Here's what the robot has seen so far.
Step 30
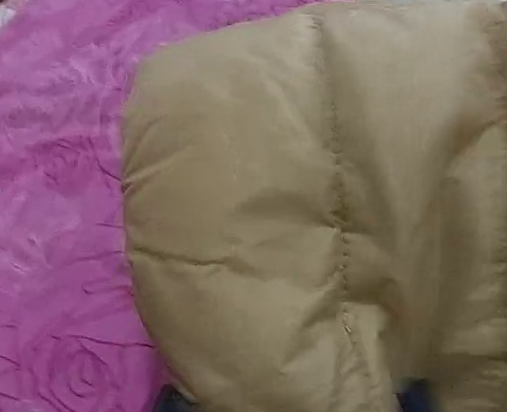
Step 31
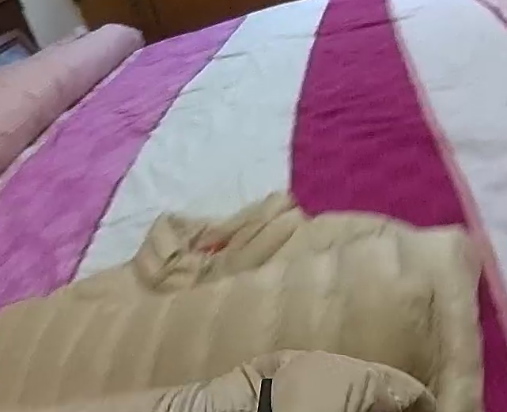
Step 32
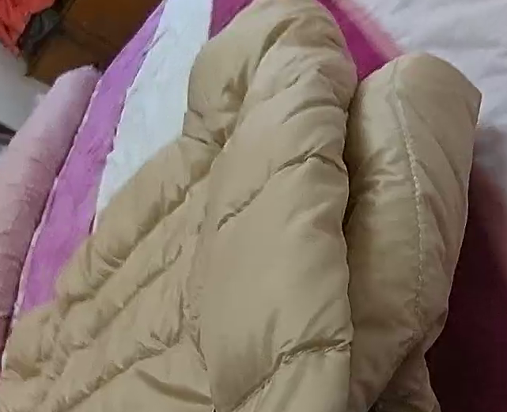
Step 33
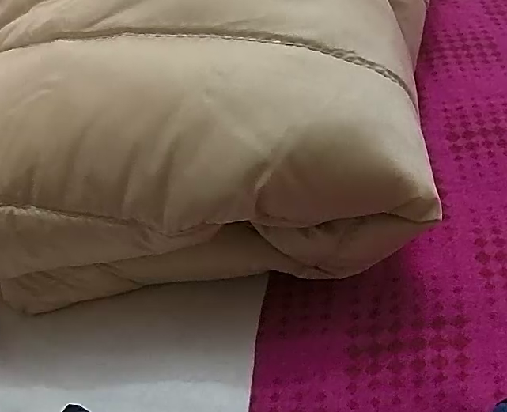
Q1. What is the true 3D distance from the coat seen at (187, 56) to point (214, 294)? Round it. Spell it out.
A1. nine centimetres

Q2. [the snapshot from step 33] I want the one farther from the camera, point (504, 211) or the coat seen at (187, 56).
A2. point (504, 211)

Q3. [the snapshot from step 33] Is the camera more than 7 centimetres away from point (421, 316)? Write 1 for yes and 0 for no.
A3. 1

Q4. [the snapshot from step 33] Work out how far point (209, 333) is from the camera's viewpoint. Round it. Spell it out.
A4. fifteen centimetres

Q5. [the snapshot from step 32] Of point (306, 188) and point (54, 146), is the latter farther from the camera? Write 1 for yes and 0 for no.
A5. 1

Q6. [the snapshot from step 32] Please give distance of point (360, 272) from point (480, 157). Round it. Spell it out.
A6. twelve centimetres

